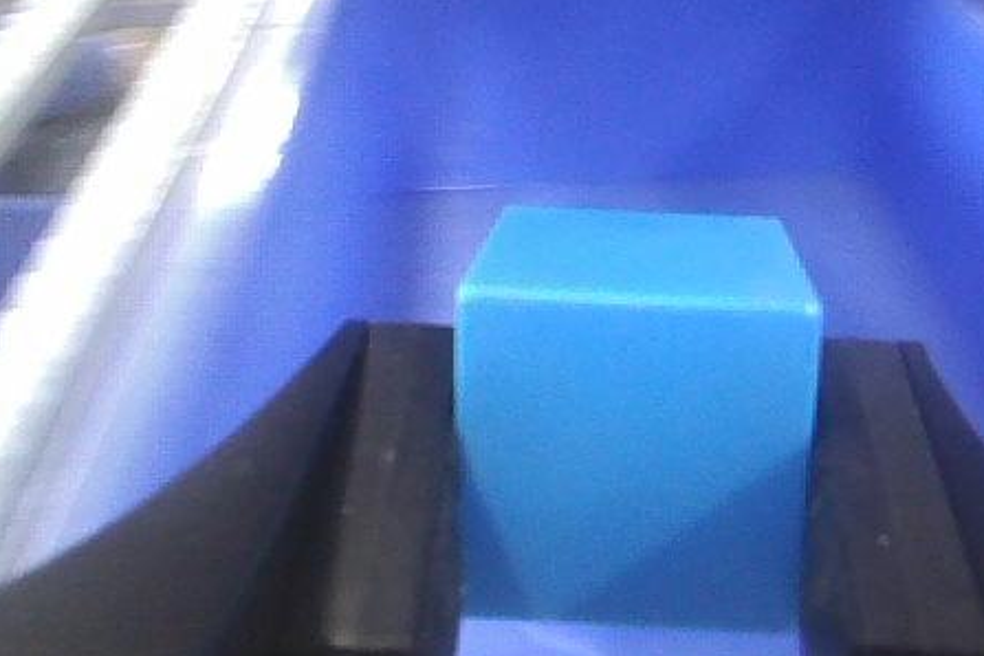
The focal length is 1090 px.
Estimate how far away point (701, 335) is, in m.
0.104
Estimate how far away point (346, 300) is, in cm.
53.0
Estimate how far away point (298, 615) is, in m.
0.080
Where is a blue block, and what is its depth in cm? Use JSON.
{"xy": [639, 346], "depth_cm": 10.5}
